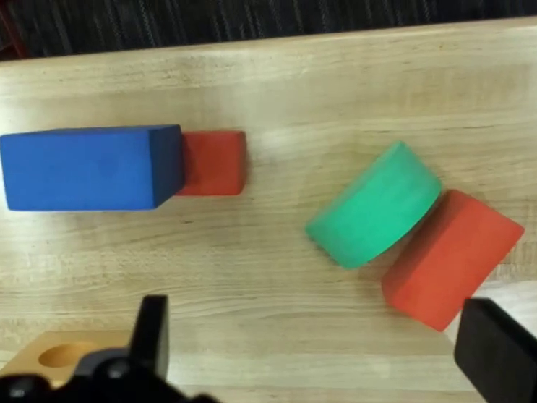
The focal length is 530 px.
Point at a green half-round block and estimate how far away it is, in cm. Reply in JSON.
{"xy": [376, 204], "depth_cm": 29.9}
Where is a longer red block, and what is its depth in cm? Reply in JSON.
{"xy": [215, 163], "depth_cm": 31.1}
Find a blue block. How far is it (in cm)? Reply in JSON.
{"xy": [79, 171], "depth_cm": 24.5}
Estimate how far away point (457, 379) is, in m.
0.362
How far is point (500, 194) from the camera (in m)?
0.327
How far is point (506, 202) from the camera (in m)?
0.328
